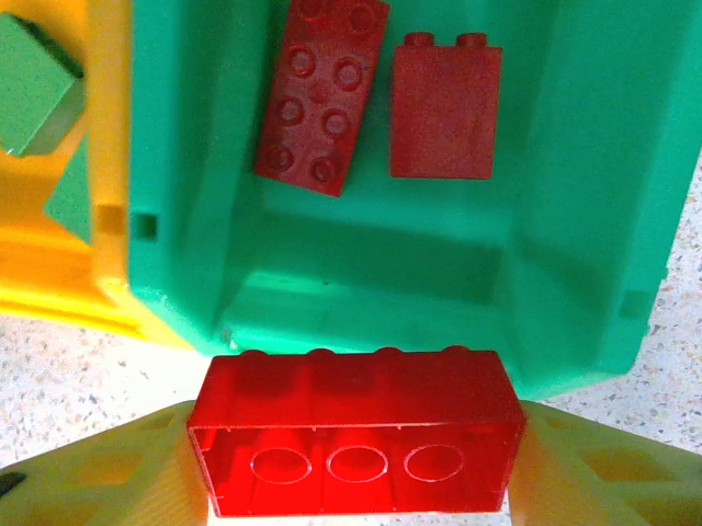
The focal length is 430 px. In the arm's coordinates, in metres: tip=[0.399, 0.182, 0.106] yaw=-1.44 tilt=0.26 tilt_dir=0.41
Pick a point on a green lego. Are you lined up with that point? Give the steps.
Green lego: at (42, 95)
Going straight down, the gripper lands at: (359, 426)
Gap right in the picture ≈ -0.119 m
Gap up in the picture ≈ 0.083 m
Picture right, in the arm's axes = (cos(yaw), sin(yaw)) = (cos(-1.44), sin(-1.44)) = (0.130, -0.991)
Picture up, in the arm's axes = (-sin(yaw), cos(yaw)) = (0.991, 0.130)
Move = gap right × picture right + gap up × picture up = -0.119 × (0.130, -0.991) + 0.083 × (0.991, 0.130) = (0.067, 0.129) m
Goal = tip + move = (0.399, 0.182) + (0.067, 0.129) = (0.466, 0.311) m
Length of the move = √(0.067² + 0.129²) = 0.145 m
Lined up (within 0.02 m)? 0.145 ≥ 0.02, so no
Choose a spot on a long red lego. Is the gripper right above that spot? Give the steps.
Long red lego: at (340, 422)
Going straight down, the gripper lands at: (359, 426)
Gap right in the picture ≈ -0.003 m
Gap up in the picture ≈ 0.007 m
Picture right, in the arm's axes = (cos(yaw), sin(yaw)) = (cos(-1.44), sin(-1.44)) = (0.130, -0.991)
Picture up, in the arm's axes = (-sin(yaw), cos(yaw)) = (0.991, 0.130)
Move = gap right × picture right + gap up × picture up = -0.003 × (0.130, -0.991) + 0.007 × (0.991, 0.130) = (0.007, 0.004) m
Goal = tip + move = (0.399, 0.182) + (0.007, 0.004) = (0.406, 0.186) m
Length of the move = √(0.007² + 0.004²) = 0.008 m
Lined up (within 0.02 m)? 0.008 < 0.02, so yes
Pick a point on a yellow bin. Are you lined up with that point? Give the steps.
Yellow bin: at (57, 278)
Going straight down, the gripper lands at: (359, 426)
Gap right in the picture ≈ -0.108 m
Gap up in the picture ≈ 0.019 m
Picture right, in the arm's axes = (cos(yaw), sin(yaw)) = (cos(-1.44), sin(-1.44)) = (0.130, -0.991)
Picture up, in the arm's axes = (-sin(yaw), cos(yaw)) = (0.991, 0.130)
Move = gap right × picture right + gap up × picture up = -0.108 × (0.130, -0.991) + 0.019 × (0.991, 0.130) = (0.005, 0.109) m
Goal = tip + move = (0.399, 0.182) + (0.005, 0.109) = (0.404, 0.291) m
Length of the move = √(0.005² + 0.109²) = 0.109 m
Lined up (within 0.02 m)? 0.109 ≥ 0.02, so no
